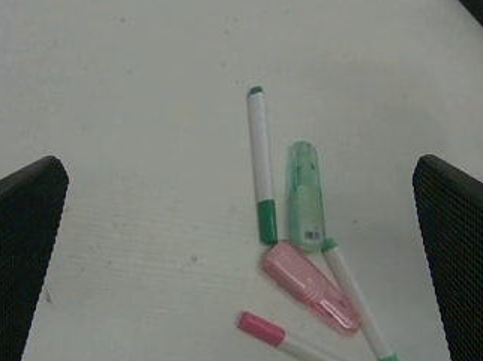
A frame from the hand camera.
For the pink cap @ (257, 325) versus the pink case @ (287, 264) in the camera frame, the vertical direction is down.
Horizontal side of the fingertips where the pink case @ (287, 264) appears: right
